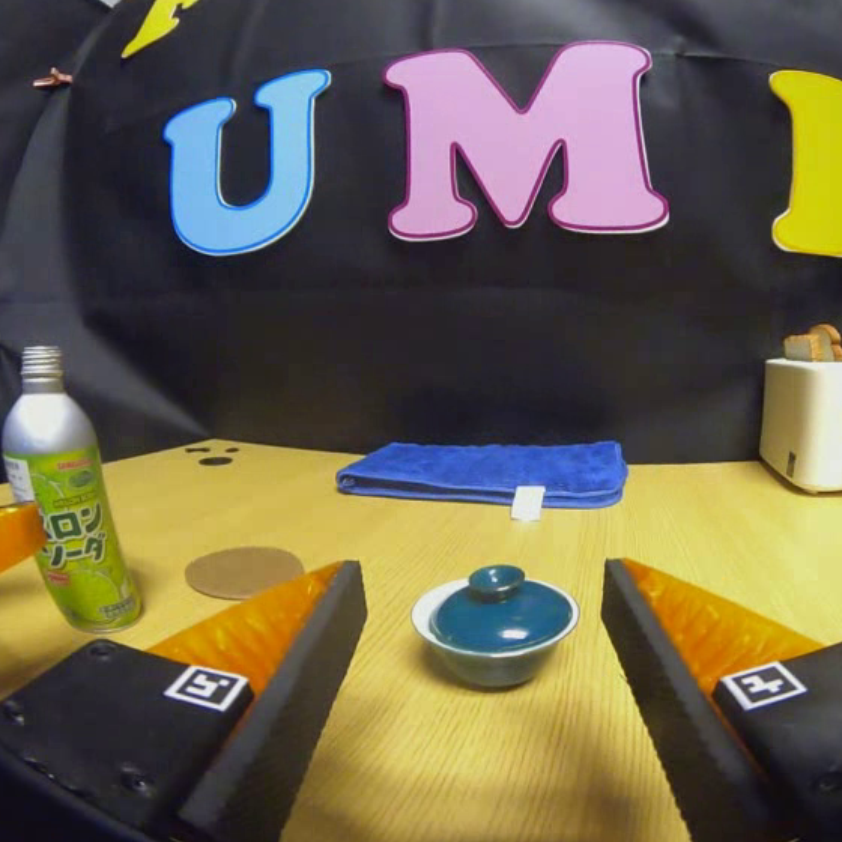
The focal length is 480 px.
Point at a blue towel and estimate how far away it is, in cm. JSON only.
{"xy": [471, 474], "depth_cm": 60.4}
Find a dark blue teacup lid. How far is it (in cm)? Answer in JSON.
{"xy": [504, 612], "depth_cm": 20.5}
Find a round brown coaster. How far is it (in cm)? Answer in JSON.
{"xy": [236, 572], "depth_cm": 32.4}
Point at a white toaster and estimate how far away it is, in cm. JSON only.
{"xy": [824, 399], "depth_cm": 44.6}
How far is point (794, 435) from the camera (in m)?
0.503
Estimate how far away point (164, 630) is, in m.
0.220
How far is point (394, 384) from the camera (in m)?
0.738
